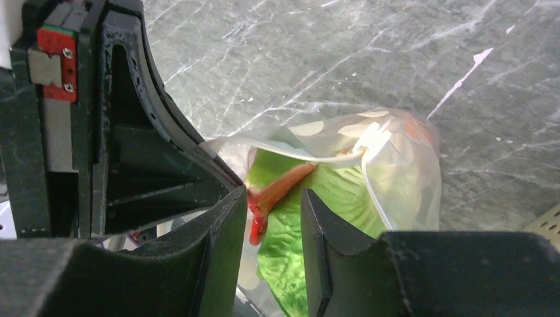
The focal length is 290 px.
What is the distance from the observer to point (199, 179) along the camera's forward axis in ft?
0.514

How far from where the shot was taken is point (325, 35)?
0.370 meters

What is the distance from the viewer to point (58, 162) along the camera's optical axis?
0.314 ft

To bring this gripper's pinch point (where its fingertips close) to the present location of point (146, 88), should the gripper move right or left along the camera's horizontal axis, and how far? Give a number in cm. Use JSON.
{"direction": "left", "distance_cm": 4.4}

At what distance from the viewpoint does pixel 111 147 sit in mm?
115

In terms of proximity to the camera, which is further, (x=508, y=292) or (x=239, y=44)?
(x=239, y=44)

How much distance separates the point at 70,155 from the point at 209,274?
6.5cm

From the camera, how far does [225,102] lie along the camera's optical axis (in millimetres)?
419

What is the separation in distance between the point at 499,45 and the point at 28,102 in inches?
15.50

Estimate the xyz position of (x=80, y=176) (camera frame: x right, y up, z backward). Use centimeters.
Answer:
(-7.8, -0.7, -10.8)

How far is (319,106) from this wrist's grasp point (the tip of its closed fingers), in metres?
0.244

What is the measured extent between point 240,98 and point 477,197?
0.319 metres

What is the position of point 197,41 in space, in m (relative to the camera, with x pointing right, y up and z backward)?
(-0.134, 0.176, -0.437)

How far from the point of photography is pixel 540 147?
0.294 m

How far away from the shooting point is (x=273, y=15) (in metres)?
0.395

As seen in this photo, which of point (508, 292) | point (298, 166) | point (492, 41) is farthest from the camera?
point (492, 41)

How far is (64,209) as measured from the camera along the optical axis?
11.8cm

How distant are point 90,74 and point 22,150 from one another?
32 mm

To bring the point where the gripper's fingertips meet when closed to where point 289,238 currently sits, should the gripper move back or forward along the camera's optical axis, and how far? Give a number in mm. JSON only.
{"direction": "forward", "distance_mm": 43}

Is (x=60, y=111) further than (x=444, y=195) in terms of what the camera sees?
No

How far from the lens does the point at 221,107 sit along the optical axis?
1.381ft

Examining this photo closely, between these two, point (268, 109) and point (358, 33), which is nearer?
point (358, 33)

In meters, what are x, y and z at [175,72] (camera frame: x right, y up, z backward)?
(-0.173, 0.134, -0.450)

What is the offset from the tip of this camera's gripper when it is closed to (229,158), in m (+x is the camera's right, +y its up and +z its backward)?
(-0.075, 0.016, -0.267)

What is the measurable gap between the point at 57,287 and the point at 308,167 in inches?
6.65

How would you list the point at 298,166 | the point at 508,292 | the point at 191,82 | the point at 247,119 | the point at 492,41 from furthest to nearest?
1. the point at 191,82
2. the point at 247,119
3. the point at 492,41
4. the point at 298,166
5. the point at 508,292
